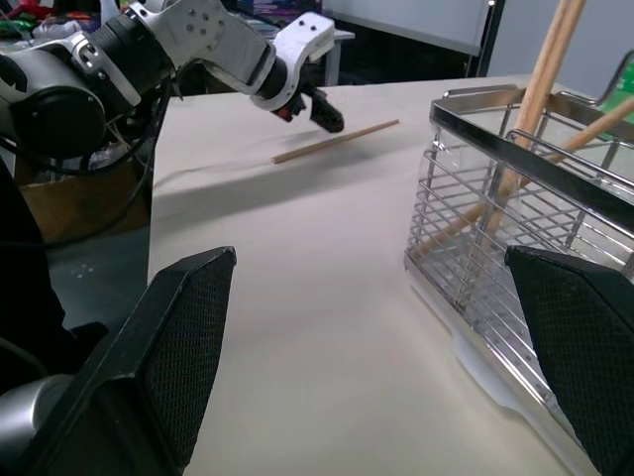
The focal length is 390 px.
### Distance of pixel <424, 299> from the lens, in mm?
302

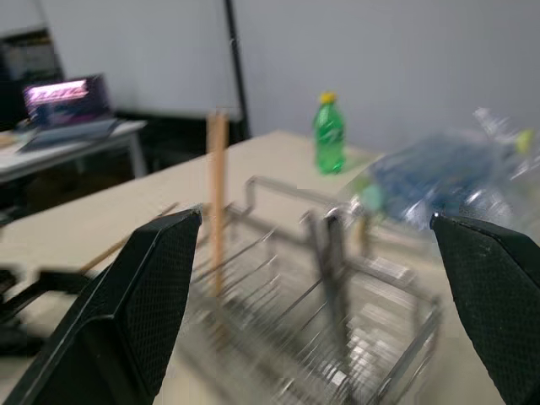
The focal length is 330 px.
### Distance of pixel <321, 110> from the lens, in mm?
657

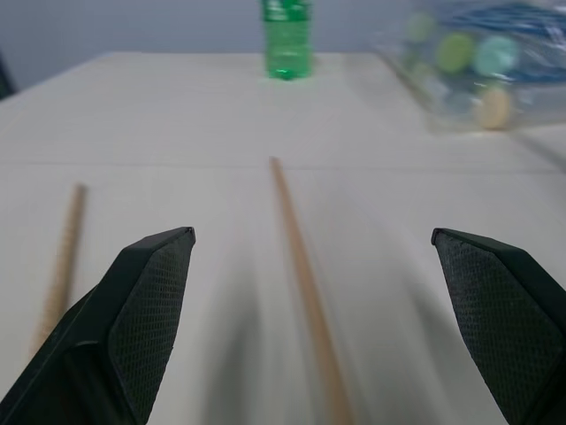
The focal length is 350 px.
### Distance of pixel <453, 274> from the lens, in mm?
93

